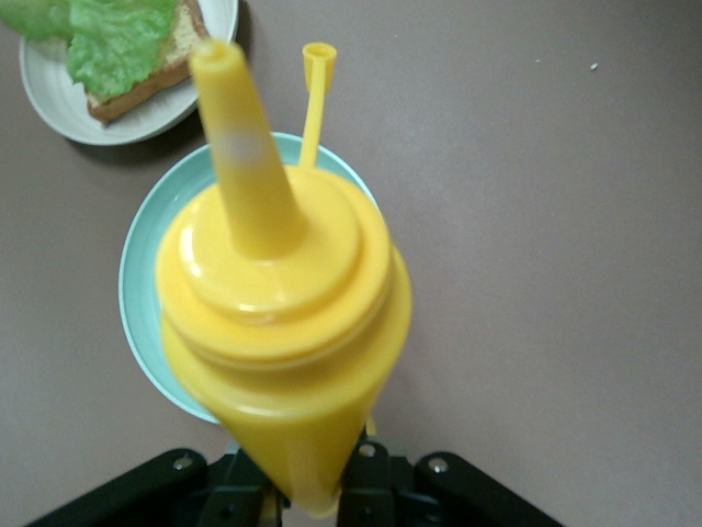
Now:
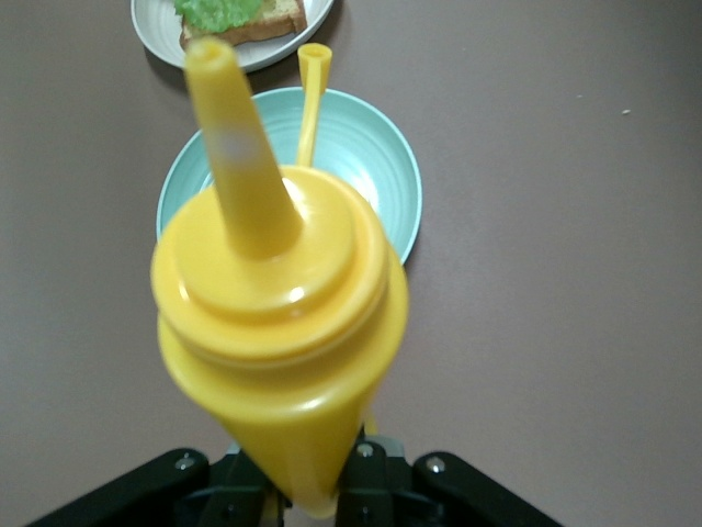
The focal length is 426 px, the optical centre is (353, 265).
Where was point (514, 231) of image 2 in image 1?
[497, 239]
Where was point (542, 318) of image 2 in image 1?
[546, 331]
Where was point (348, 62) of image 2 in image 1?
[271, 85]
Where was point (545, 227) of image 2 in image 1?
[529, 227]
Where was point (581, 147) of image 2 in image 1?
[551, 122]
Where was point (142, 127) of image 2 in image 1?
[82, 215]
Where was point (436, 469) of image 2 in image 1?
on the gripper
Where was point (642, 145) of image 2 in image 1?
[619, 103]
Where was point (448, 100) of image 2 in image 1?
[391, 103]
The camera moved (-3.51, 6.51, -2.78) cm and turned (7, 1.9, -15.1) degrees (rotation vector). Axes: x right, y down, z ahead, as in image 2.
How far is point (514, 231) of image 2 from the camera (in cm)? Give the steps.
Same point in image 1: (497, 239)
Lens distortion: small
With the camera's turn undone = (497, 239) rotated by (-7, -1.9, 15.1) degrees = (477, 327)
Disparity in y = 327 − 231 = 96 px
Pixels from centre = 327 − 265 = 62 px
Depth = (focal length × move down − pixels from centre × move ahead) / disparity = (426 × 6.51 − 62 × (-2.78)) / 96 = (2773.26 − (-172.36)) / 96 = 2945.62 / 96 = 30.7 cm
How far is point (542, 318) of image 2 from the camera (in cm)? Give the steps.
Same point in image 1: (546, 331)
Lens distortion: small
With the camera's turn undone = (546, 331) rotated by (-7, -1.9, 15.1) degrees = (504, 432)
Disparity in y = 432 − 318 = 114 px
Pixels from centre = 432 − 265 = 167 px
Depth = (focal length × move down − pixels from centre × move ahead) / disparity = (426 × 6.51 − 167 × (-2.78)) / 114 = (2773.26 − (-464.26)) / 114 = 3237.52 / 114 = 28.4 cm
